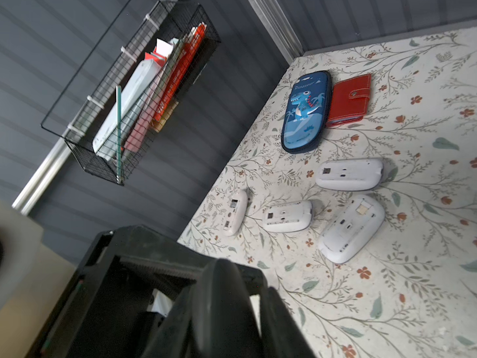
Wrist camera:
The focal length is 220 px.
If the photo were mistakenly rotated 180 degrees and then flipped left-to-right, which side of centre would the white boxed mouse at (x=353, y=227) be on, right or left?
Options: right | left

right

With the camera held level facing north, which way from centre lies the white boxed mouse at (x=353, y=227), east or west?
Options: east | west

east

